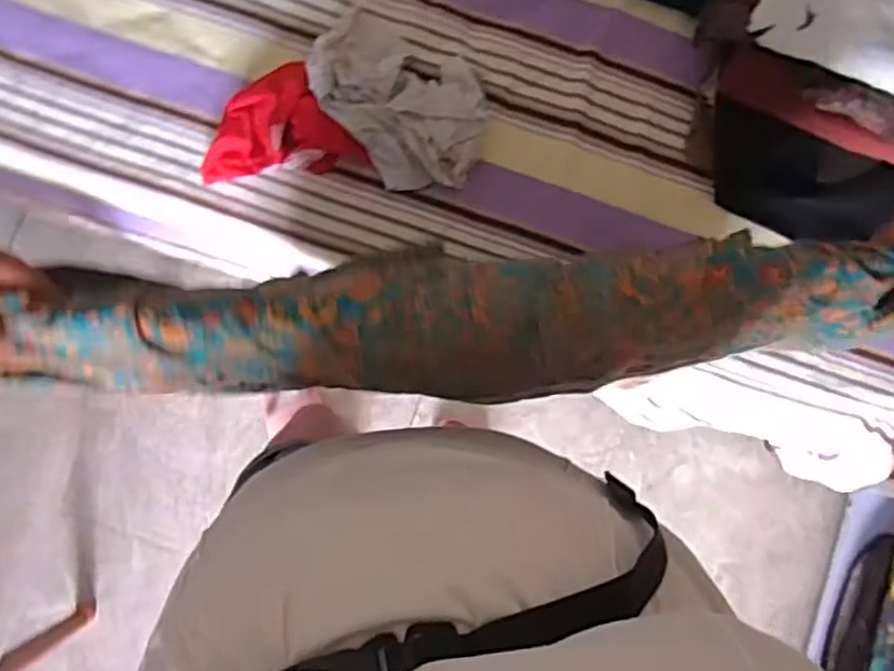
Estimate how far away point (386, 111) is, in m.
0.91
